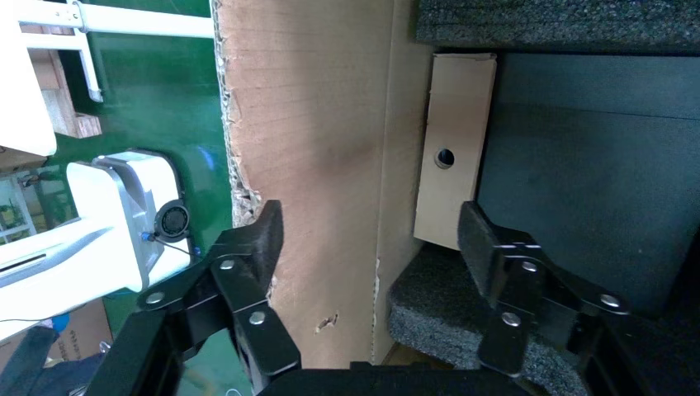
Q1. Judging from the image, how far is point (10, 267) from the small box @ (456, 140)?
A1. around 65.4 inches

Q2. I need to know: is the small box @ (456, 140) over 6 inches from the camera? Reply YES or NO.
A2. YES

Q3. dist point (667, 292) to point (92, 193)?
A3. around 76.0 inches

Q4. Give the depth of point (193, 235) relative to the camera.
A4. around 73.1 inches

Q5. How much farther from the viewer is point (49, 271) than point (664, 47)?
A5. around 45.5 inches

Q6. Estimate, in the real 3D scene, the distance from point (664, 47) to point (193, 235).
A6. around 76.7 inches

